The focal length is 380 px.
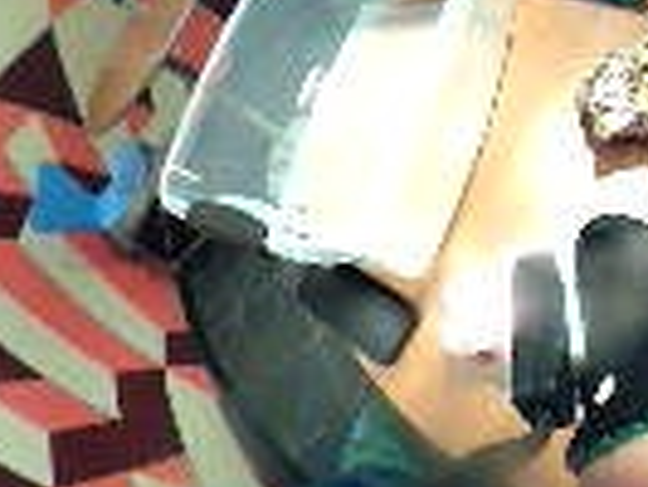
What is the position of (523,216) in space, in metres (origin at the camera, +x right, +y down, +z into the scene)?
(0.196, -0.031, 0.346)

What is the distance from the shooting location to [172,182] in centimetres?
42.4

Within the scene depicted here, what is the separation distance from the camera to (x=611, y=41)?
33.1 centimetres

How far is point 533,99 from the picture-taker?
1.216 feet

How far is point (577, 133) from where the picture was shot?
333mm

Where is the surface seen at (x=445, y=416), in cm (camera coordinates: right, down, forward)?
(11.9, 16.9, 33.3)

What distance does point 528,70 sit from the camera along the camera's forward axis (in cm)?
38.2

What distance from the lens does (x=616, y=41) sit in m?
0.327

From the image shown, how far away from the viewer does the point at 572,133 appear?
13.25 inches

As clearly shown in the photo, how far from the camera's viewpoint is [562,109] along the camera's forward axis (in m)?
0.348

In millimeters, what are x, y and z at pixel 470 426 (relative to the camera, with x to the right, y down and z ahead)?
(140, 173, 317)

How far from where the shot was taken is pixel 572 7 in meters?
0.367
